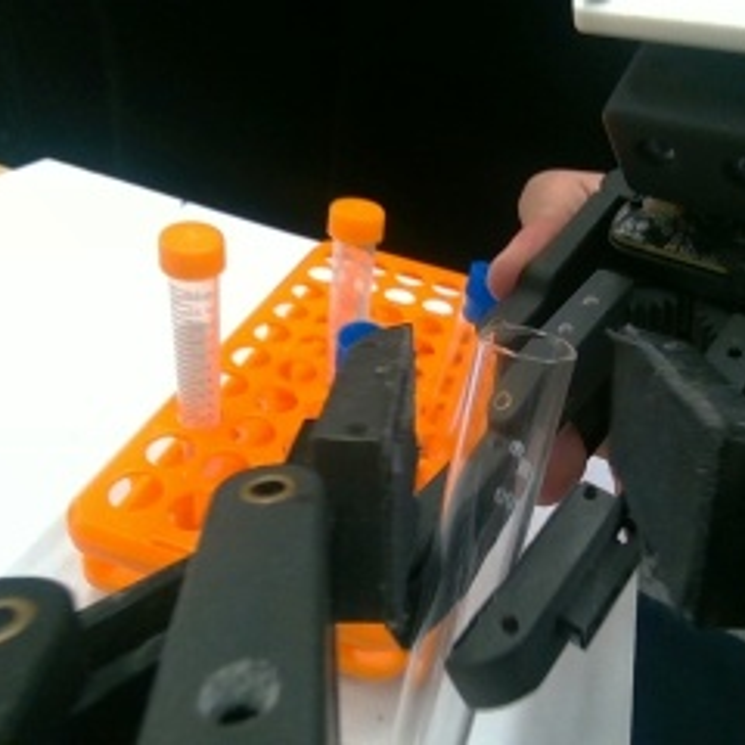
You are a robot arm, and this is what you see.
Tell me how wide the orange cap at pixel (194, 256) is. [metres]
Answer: 0.020
